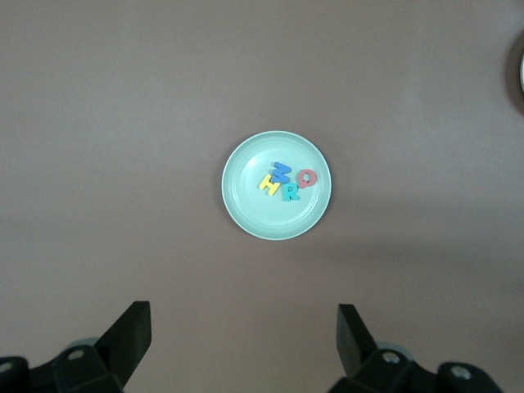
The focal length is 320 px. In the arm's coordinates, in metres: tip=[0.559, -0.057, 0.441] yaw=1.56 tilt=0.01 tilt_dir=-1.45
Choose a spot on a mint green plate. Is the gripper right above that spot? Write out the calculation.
Mint green plate: pixel (272, 217)
Where the gripper would land: (261, 212)
Offset right in the picture ≈ 0.021 m
Offset up in the picture ≈ -0.011 m
Picture right, in the arm's axes = (cos(yaw), sin(yaw)) = (cos(1.56), sin(1.56)) = (0.011, 1.000)
Picture up, in the arm's axes = (-sin(yaw), cos(yaw)) = (-1.000, 0.011)
Move = offset right × picture right + offset up × picture up = 0.021 × (0.011, 1.000) + (-0.011) × (-1.000, 0.011) = (0.011, 0.021) m
New position = tip + move = (0.559, -0.057) + (0.011, 0.021) = (0.570, -0.036) m
Distance to move = √(0.011² + 0.021²) = 0.024 m
Lined up (within 0.02 m)? 0.024 ≥ 0.02, so no
